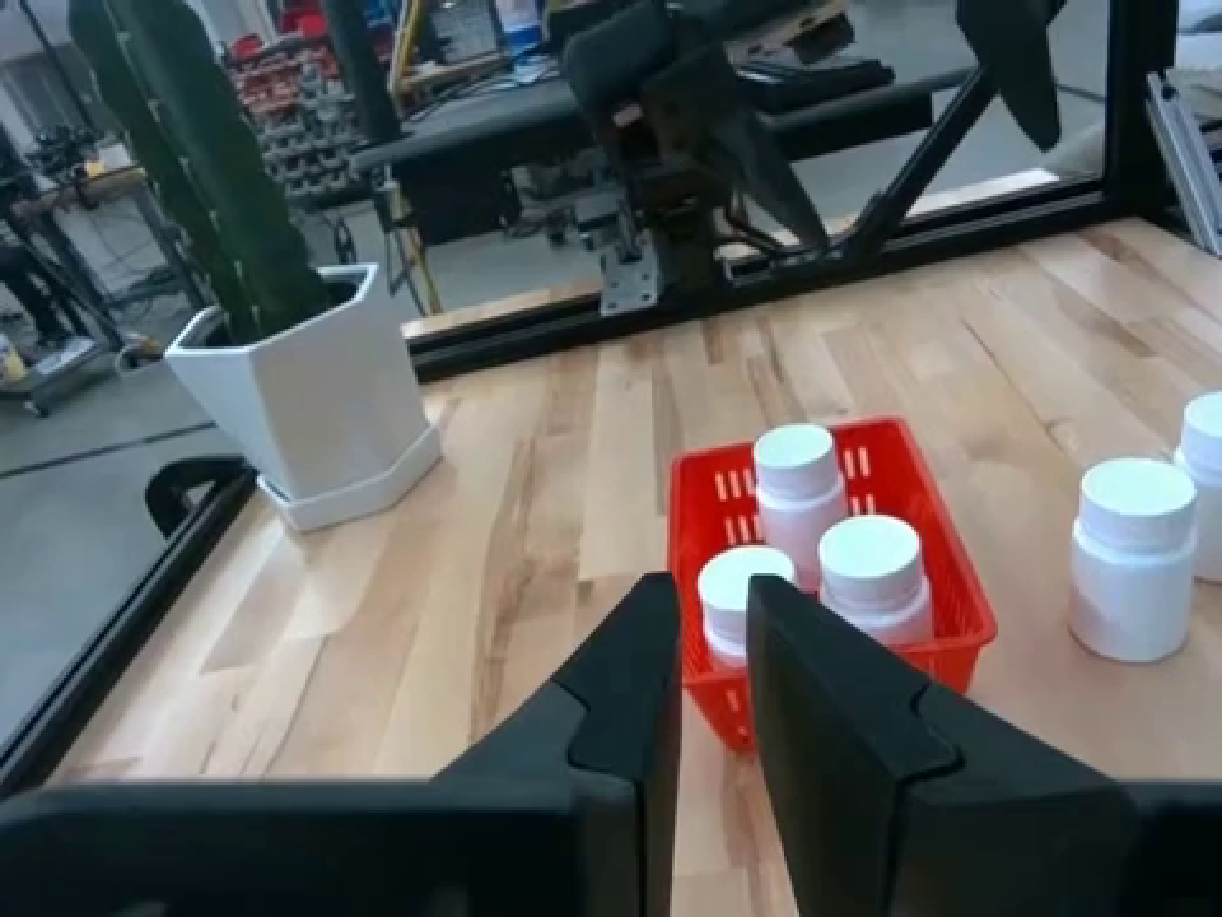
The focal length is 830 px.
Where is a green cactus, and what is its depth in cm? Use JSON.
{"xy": [187, 174], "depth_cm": 47.6}
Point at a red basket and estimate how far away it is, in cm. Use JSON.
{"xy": [889, 485], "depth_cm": 39.0}
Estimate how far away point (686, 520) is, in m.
0.387
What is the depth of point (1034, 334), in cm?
53.6
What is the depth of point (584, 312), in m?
0.729
